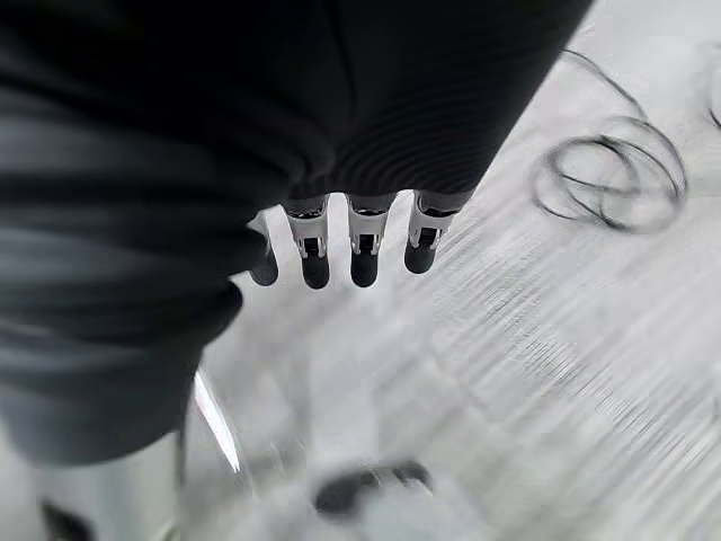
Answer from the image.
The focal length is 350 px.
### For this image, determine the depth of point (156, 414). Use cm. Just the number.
6.9

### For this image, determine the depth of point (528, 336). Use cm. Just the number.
60.1

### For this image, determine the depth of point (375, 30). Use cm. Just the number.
4.6

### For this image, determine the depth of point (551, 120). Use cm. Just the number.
69.7

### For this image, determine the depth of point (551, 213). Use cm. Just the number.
65.6

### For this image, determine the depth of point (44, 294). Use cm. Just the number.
5.0

